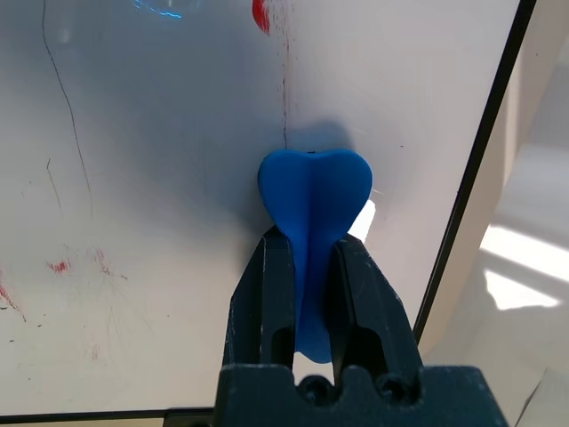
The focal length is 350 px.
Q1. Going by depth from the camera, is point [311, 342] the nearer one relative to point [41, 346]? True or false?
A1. true

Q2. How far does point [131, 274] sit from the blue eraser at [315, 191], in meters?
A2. approximately 0.079 meters

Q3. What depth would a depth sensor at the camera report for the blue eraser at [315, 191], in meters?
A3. approximately 0.107 meters

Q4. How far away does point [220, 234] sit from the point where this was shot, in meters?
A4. approximately 0.137 meters

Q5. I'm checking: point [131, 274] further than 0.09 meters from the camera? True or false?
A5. true

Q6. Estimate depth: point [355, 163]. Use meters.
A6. approximately 0.105 meters

